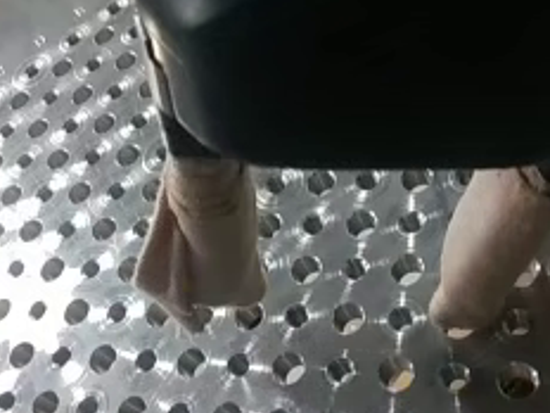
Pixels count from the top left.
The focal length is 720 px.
The spot at pixel column 117, row 383 — depth?
a. 380 millimeters
b. 196 millimeters
b
Depth to the spot at pixel column 520, row 323, please.
a. 165 millimeters
b. 76 millimeters
c. 360 millimeters
d. 35 millimeters
a
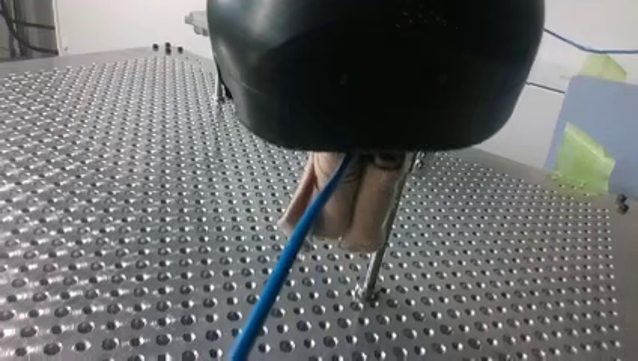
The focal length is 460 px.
The spot at pixel column 51, row 239 — depth?
a. 574 millimeters
b. 327 millimeters
c. 1005 millimeters
d. 187 millimeters
b
Depth to the spot at pixel column 146, row 131, please.
a. 512 millimeters
b. 255 millimeters
c. 361 millimeters
d. 180 millimeters
a
